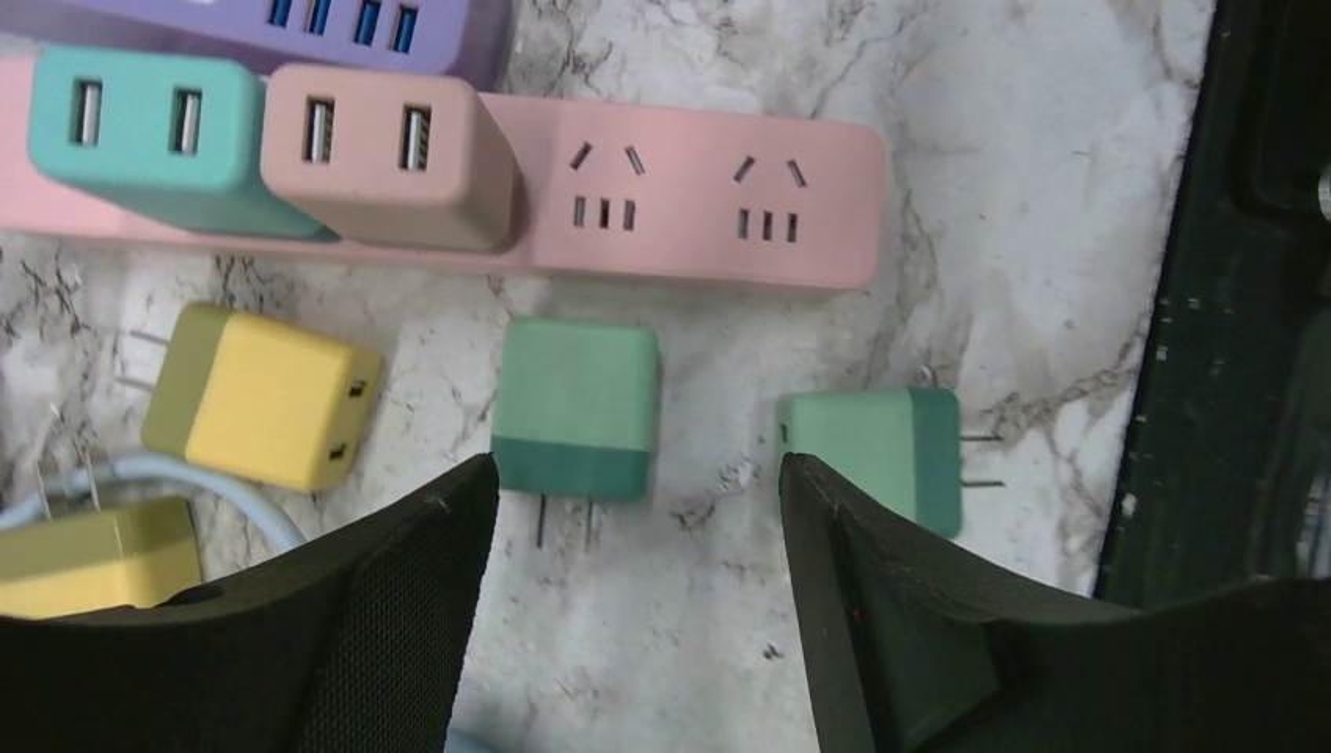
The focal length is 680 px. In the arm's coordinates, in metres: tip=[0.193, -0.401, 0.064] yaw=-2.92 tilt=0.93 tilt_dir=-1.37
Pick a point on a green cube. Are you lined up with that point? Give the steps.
Green cube: pixel (579, 383)
Spot straight below the gripper: (639, 463)
Offset right in the picture: about -0.016 m
Offset up in the picture: about 0.020 m
Picture right, in the arm's axes = (cos(yaw), sin(yaw)) = (cos(-2.92), sin(-2.92)) = (-0.976, -0.220)
Picture up, in the arm's axes = (-sin(yaw), cos(yaw)) = (0.220, -0.976)
Move = offset right * picture right + offset up * picture up = -0.016 * (-0.976, -0.220) + 0.020 * (0.220, -0.976) = (0.020, -0.016) m
Goal = tip + move = (0.193, -0.401) + (0.020, -0.016) = (0.213, -0.417) m
Length of the move = sqrt(0.020^2 + (-0.016)^2) = 0.026 m
Lined up (within 0.02 m)? 0.026 >= 0.02, so no
